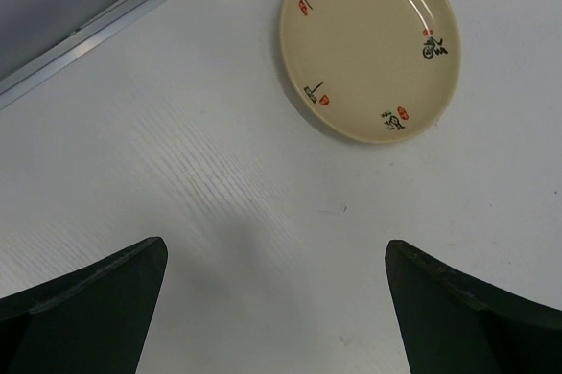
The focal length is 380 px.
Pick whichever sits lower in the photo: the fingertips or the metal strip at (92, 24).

The fingertips are lower in the photo.

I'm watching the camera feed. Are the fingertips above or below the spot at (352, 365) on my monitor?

The fingertips appear above the spot at (352, 365) in the 2D image.

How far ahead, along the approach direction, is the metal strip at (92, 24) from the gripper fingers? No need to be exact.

0.17 meters from the fingertips.

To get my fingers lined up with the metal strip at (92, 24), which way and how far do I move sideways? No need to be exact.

Roughly 0.13 meters to the left.

